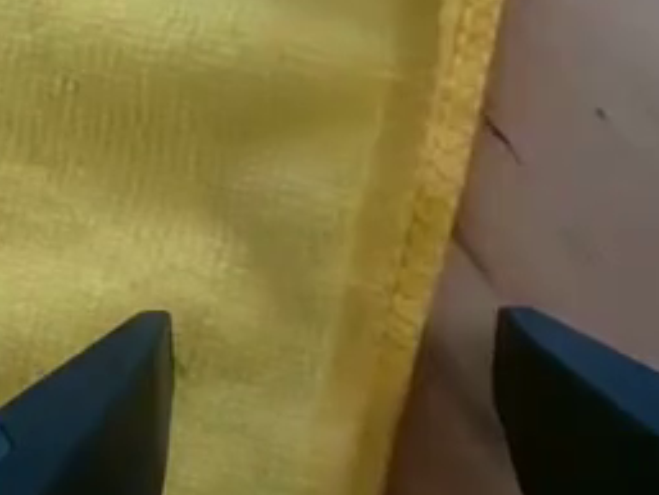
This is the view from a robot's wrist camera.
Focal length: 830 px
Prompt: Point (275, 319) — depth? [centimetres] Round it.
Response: Close to 12 centimetres.

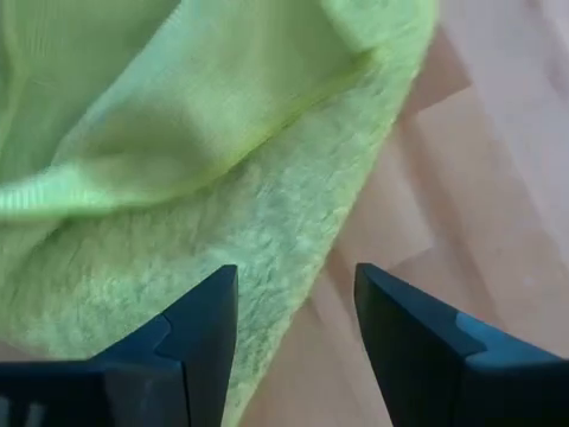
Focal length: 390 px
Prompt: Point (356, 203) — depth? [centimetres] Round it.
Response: Close to 15 centimetres.

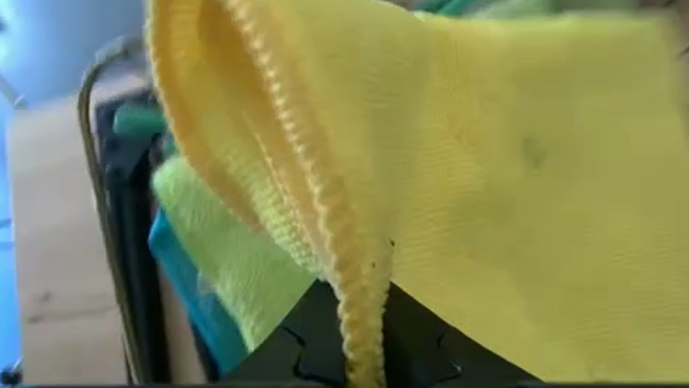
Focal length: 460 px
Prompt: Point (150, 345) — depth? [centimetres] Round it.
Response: Close to 29 centimetres.

